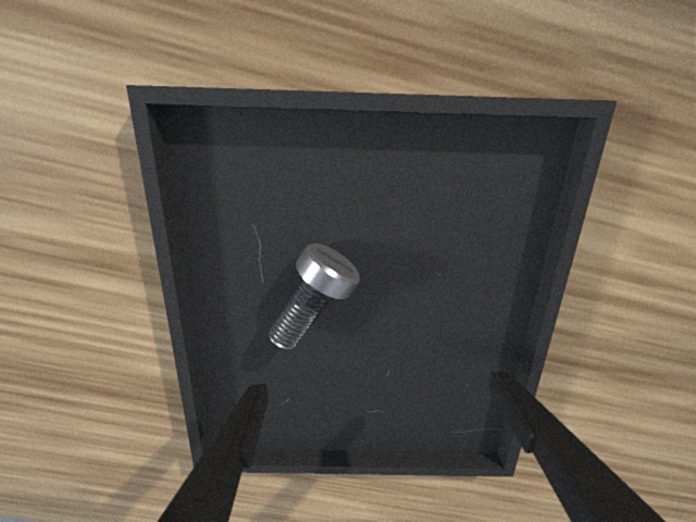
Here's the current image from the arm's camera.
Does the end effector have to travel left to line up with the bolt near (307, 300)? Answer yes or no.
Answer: Yes
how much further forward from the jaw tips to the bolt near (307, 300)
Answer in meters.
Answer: 0.022 m ahead.
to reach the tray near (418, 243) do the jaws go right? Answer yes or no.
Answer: Yes
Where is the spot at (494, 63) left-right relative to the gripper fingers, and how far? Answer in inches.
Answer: 1.5 in right or so.
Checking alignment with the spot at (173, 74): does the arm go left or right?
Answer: That's left.
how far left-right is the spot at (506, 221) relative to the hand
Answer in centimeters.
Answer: That's 5.0 cm right.
